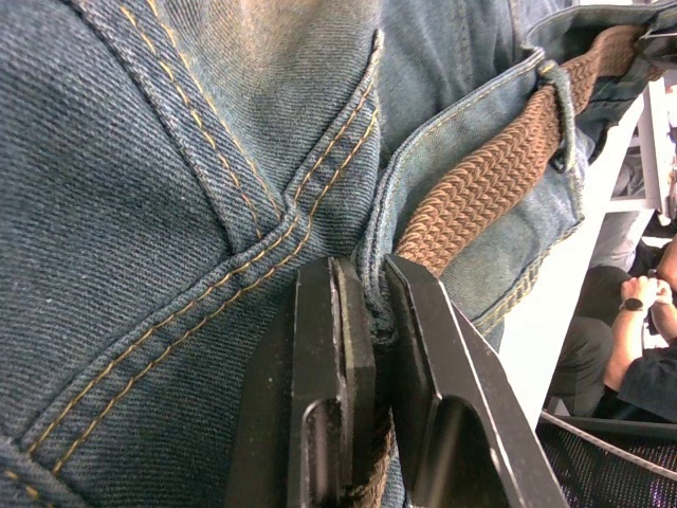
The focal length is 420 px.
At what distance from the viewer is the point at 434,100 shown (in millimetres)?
137

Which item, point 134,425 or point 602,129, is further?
point 602,129

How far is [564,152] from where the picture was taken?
0.160m

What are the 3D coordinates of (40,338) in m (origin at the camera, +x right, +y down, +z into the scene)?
(-0.049, 0.014, 0.068)

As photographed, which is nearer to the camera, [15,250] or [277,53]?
[15,250]

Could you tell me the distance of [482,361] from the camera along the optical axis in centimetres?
6.5

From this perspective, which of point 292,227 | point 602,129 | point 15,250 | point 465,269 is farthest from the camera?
point 602,129

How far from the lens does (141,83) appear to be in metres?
0.070

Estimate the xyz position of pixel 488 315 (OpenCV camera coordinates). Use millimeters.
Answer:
(50, 21, 140)

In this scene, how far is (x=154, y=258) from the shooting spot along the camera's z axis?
7.9cm

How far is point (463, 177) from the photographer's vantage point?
4.74 inches

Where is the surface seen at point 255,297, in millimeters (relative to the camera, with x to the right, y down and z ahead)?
(-17, 9, 88)

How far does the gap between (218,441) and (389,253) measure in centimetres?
5.5

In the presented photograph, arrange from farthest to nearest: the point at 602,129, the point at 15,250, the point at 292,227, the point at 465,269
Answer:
the point at 602,129
the point at 465,269
the point at 292,227
the point at 15,250

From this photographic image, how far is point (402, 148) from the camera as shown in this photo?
11.6cm

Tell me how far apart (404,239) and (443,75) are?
2.69 inches

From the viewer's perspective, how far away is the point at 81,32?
0.064 meters

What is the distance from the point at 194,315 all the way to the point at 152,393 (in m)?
0.016

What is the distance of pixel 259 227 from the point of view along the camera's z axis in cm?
8.8

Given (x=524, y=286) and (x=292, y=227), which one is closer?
(x=292, y=227)

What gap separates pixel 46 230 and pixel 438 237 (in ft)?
0.287

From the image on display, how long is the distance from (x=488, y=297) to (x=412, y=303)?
7.6 cm

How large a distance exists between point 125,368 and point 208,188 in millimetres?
36
